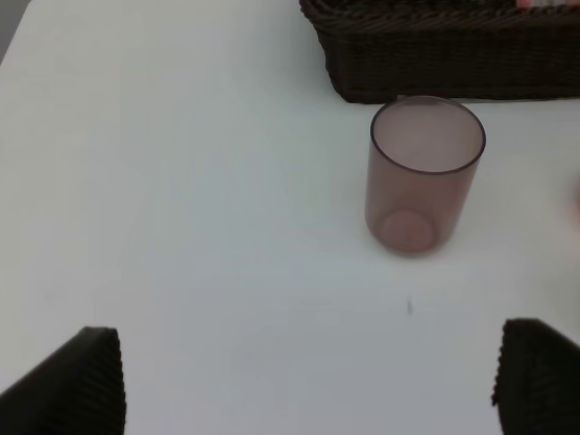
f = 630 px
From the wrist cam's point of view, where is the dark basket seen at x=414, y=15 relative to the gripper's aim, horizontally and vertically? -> 8.6 cm right; 1.1 cm up
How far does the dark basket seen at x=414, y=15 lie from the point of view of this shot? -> 45.8 cm
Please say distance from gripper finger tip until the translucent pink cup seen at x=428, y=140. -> 30.1 cm
